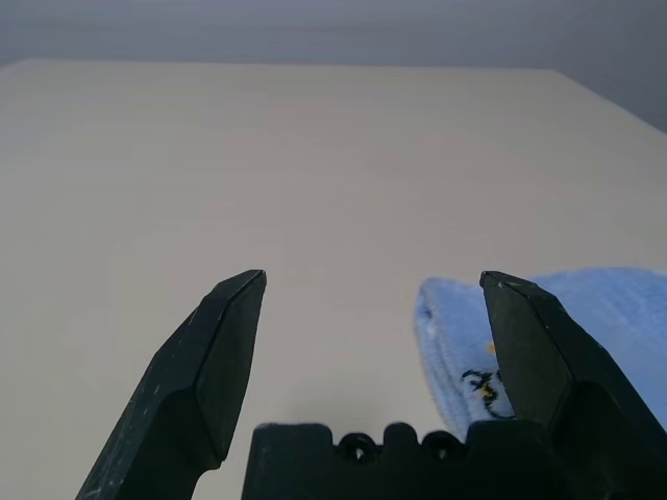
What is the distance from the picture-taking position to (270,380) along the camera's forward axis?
0.210m

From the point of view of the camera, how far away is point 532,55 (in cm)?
78.8

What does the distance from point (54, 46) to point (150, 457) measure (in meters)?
1.004

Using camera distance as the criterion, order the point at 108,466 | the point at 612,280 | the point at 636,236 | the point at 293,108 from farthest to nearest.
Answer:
1. the point at 293,108
2. the point at 636,236
3. the point at 612,280
4. the point at 108,466

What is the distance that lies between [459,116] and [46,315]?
57.4 centimetres

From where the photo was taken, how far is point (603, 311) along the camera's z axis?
187mm

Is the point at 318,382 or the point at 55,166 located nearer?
the point at 318,382

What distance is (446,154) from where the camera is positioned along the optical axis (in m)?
0.486

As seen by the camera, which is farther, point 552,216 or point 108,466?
point 552,216

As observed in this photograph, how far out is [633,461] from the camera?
0.219 ft

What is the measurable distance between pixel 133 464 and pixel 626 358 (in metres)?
0.177

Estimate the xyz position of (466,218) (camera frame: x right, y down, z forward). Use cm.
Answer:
(11.8, -2.9, 35.7)

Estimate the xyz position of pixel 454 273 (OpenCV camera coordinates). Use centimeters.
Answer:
(8.8, 1.6, 29.0)

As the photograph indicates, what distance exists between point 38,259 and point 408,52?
2.380ft

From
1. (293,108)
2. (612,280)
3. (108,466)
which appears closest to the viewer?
(108,466)

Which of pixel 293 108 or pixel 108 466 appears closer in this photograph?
pixel 108 466

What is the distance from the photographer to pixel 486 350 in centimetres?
17.6

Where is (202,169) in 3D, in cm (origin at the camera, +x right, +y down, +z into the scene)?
(-13.7, -8.8, 44.2)

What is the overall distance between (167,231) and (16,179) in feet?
0.709

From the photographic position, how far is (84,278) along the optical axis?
27.9cm

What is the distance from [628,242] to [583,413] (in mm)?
317

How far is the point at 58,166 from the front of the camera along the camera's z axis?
44.7 cm

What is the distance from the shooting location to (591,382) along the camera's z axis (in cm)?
7.5
